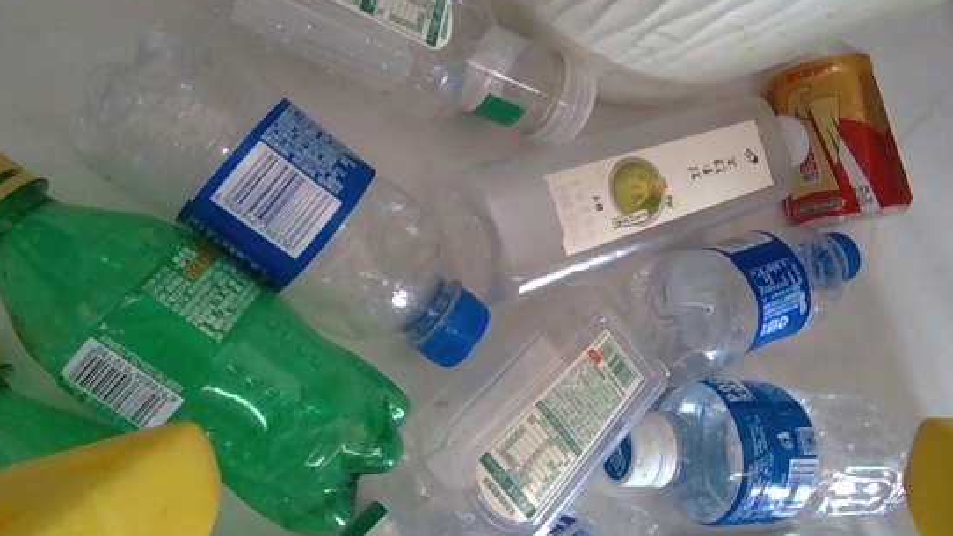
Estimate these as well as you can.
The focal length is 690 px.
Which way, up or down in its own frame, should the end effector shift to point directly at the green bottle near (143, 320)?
down
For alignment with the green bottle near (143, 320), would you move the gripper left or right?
left
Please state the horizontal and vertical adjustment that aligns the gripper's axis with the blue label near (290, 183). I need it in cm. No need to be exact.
9 centimeters left, 2 centimeters down
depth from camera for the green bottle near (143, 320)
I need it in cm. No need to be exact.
around 20 centimeters
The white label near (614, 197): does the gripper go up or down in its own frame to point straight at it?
down
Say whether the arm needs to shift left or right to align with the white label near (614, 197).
right
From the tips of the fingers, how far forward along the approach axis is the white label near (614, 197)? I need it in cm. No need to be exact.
around 19 centimeters
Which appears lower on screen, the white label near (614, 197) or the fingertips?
the fingertips
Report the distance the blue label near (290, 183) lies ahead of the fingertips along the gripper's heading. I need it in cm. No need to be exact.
around 14 centimeters
